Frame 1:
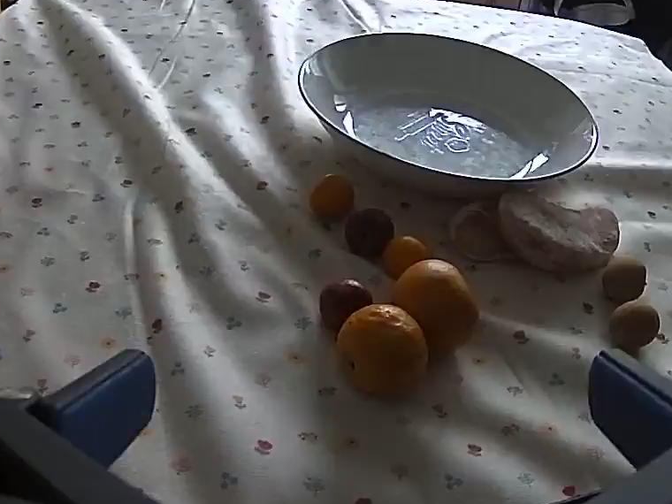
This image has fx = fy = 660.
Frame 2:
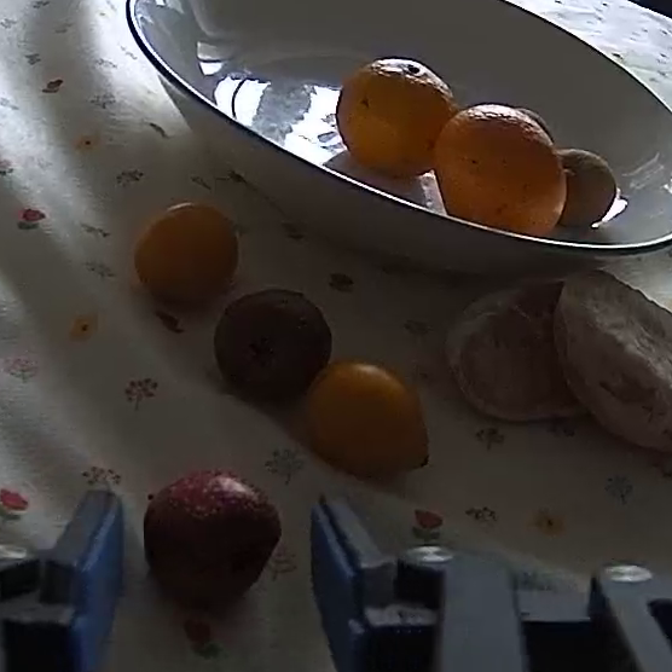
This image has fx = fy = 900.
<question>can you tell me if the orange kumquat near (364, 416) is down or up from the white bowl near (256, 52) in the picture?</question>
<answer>Down</answer>
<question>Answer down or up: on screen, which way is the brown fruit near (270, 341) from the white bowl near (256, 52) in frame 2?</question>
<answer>Down</answer>
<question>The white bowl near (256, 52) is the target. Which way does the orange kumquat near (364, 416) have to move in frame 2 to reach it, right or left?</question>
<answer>Left</answer>
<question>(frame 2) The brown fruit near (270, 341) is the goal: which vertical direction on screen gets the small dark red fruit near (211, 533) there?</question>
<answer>Up</answer>
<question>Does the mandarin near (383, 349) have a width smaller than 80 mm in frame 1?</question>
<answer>Yes</answer>
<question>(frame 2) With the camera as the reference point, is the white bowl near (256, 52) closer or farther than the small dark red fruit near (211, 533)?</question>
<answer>Farther</answer>
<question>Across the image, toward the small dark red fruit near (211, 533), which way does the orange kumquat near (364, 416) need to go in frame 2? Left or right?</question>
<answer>Left</answer>
